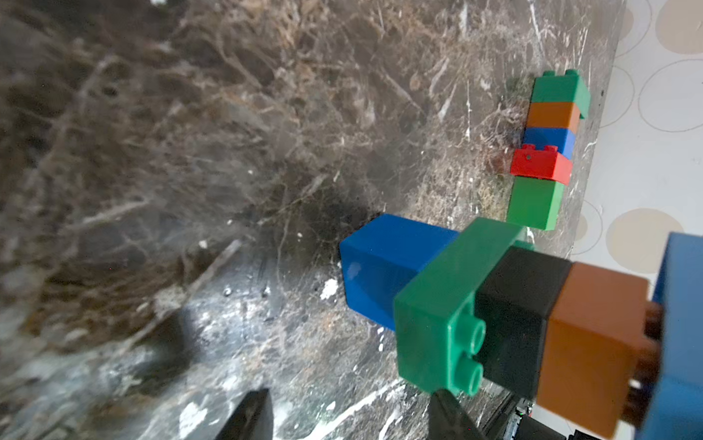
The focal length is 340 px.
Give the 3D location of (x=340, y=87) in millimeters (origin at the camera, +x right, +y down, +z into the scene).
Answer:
(-4, -46, 125)

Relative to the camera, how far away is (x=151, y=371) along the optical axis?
0.093 m

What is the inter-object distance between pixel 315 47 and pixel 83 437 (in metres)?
0.123

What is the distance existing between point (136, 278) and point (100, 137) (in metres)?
0.033

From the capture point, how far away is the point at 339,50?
0.121 metres

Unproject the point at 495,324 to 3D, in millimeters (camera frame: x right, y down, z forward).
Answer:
(43, 29, 102)

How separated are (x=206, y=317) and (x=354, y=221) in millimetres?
68

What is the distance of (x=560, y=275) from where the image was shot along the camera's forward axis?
10.4 centimetres

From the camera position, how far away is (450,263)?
11.6 centimetres

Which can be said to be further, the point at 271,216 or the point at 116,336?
the point at 271,216

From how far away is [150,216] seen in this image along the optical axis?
0.279 ft

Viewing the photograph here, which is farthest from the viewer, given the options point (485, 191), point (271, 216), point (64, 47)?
point (485, 191)

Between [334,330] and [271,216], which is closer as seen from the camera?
[271,216]

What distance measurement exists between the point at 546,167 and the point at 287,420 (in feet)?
0.808

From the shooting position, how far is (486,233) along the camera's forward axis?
5.08 inches

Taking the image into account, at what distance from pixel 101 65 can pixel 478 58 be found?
0.629 feet

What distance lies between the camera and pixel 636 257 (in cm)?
60.2

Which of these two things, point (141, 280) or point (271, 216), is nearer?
point (141, 280)

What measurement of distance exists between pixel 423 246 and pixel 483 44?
0.140 metres

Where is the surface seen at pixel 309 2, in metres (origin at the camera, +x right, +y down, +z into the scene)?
(-0.014, -0.065, 0.108)

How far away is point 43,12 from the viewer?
0.064 m

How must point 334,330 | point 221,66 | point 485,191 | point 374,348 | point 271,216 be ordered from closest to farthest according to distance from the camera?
point 221,66, point 271,216, point 334,330, point 374,348, point 485,191

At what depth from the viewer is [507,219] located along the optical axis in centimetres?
29.7
